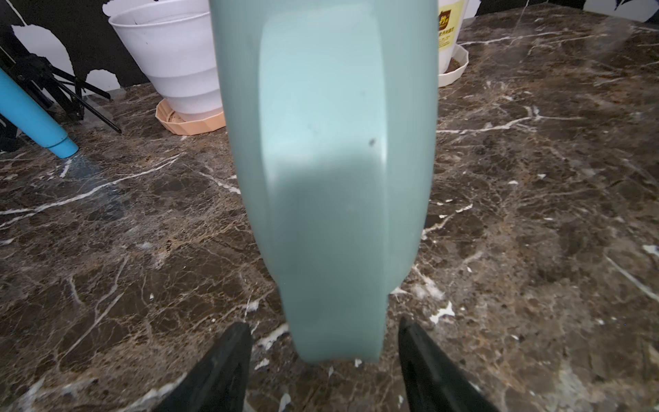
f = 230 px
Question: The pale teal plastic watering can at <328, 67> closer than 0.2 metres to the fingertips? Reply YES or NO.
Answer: YES

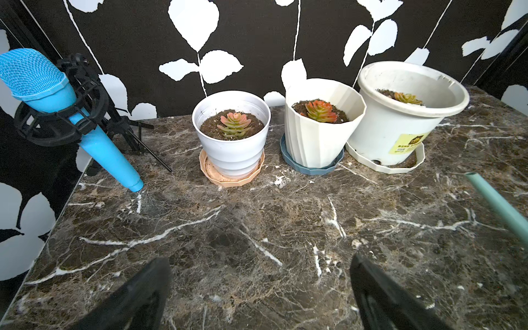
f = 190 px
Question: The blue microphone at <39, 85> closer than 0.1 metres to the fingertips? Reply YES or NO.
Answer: NO

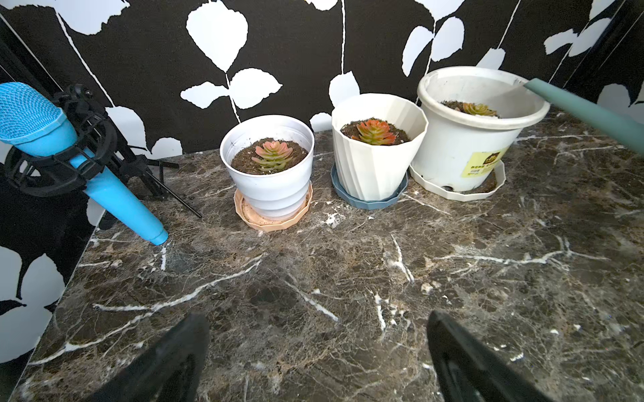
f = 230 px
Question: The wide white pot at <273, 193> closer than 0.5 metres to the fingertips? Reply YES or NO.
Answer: YES

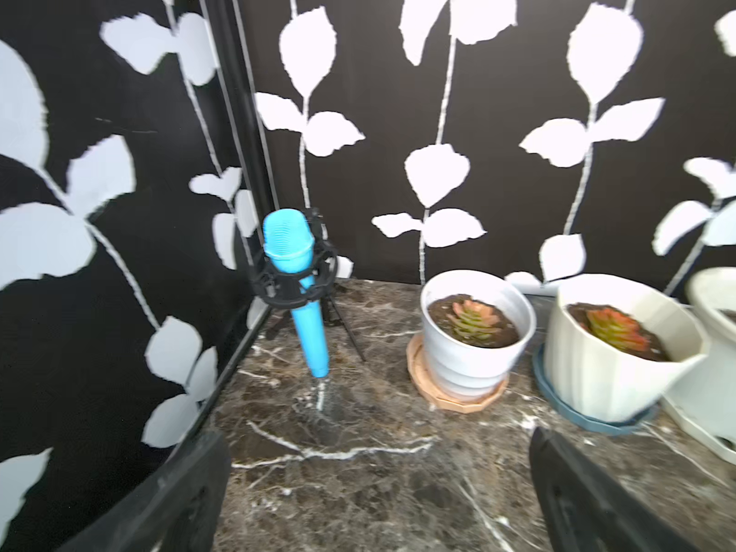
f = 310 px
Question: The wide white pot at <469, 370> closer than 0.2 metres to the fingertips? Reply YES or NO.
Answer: NO

